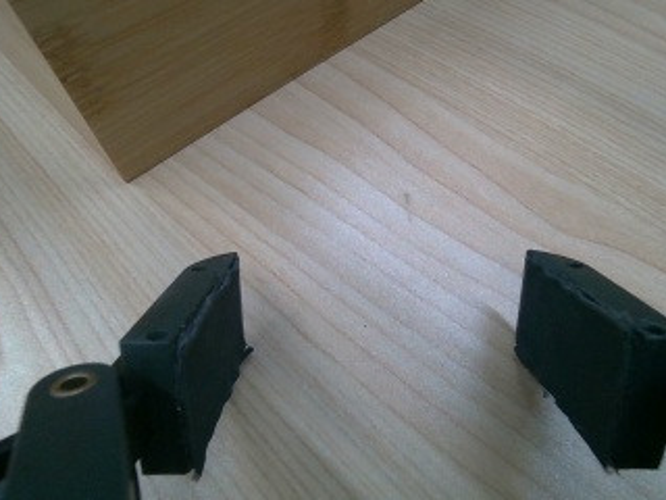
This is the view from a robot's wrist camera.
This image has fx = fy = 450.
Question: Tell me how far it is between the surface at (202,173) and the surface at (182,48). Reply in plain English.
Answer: The real-world distance between the surface at (202,173) and the surface at (182,48) is approximately 33 mm.

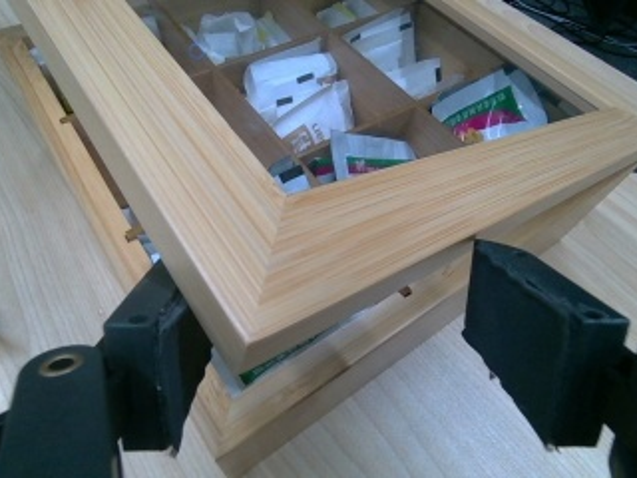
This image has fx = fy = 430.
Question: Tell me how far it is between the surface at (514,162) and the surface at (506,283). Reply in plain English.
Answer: The real-world distance between the surface at (514,162) and the surface at (506,283) is approximately 70 mm.

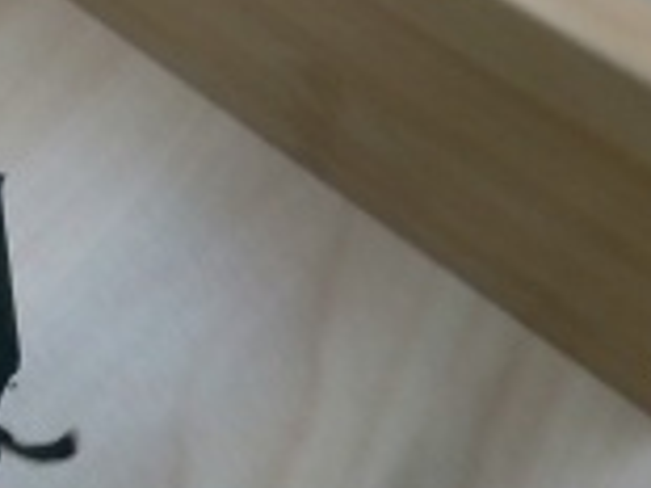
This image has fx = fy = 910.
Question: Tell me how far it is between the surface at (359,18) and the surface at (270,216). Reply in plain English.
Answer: The real-world distance between the surface at (359,18) and the surface at (270,216) is approximately 56 mm.

